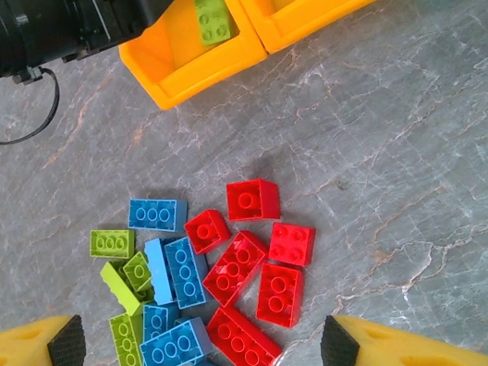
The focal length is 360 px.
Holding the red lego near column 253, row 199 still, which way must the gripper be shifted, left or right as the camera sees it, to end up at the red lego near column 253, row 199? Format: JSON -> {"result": "right"}
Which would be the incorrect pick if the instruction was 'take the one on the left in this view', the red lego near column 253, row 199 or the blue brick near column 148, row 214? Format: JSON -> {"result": "the red lego"}
